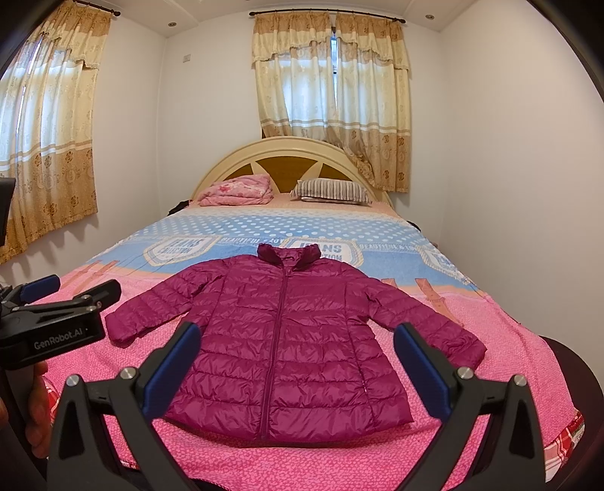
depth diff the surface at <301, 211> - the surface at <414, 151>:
-32 centimetres
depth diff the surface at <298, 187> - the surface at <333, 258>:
92 centimetres
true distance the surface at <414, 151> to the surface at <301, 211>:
131 centimetres
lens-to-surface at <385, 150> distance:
177 centimetres
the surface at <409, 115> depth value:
160 centimetres
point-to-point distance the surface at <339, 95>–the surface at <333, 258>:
169 centimetres
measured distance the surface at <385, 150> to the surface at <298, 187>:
87 centimetres
